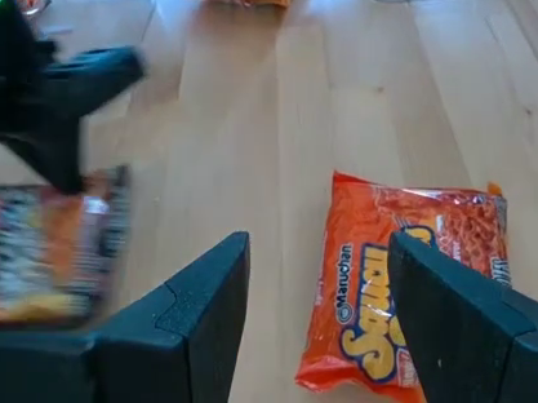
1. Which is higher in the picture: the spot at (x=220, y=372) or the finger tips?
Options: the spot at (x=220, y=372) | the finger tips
the finger tips
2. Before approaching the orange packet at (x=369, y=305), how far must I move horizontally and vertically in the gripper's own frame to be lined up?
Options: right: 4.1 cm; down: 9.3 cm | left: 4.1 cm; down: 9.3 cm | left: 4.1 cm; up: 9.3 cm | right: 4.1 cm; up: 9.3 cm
right: 4.1 cm; down: 9.3 cm
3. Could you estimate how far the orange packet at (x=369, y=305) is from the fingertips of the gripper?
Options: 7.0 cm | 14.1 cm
14.1 cm
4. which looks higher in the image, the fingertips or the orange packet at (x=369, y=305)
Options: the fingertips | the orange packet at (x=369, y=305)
the fingertips
